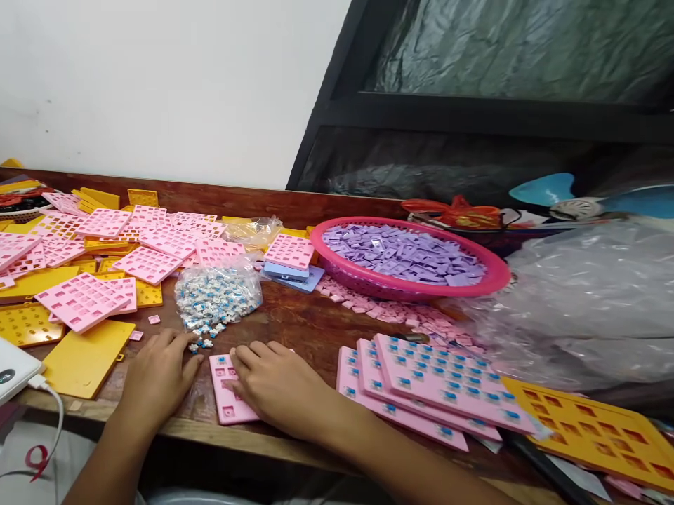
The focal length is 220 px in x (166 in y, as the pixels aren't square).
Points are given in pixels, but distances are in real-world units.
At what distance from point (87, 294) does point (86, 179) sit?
1.981ft

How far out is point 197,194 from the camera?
61.3 cm

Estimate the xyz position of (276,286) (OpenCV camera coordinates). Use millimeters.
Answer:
(-121, 106, 535)

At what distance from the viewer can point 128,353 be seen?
0.798 ft

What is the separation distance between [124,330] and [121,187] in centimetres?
62.8

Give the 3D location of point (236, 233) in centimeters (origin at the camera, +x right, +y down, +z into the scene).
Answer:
(-25.6, -7.8, 61.5)

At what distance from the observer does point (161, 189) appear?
562mm

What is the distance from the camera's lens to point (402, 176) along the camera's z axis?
37.38 inches

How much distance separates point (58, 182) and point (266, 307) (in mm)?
875

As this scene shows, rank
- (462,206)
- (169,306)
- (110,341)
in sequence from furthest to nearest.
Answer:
1. (462,206)
2. (169,306)
3. (110,341)

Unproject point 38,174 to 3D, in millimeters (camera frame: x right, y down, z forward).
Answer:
(-915, -371, 382)

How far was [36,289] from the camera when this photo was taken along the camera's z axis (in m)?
0.212

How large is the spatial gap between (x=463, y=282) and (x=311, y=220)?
1.424 ft

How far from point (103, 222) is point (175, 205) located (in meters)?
0.271

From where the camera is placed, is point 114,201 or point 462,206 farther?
point 462,206

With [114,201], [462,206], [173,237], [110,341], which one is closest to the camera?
[110,341]

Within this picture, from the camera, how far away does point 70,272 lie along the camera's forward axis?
0.276m

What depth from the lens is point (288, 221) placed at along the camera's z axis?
821 millimetres

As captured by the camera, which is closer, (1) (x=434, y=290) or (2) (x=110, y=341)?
(2) (x=110, y=341)

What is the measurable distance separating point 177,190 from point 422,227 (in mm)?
700

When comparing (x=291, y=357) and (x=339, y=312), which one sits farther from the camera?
(x=339, y=312)

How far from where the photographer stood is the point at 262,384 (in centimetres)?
24.8

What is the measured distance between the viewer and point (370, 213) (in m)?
0.828
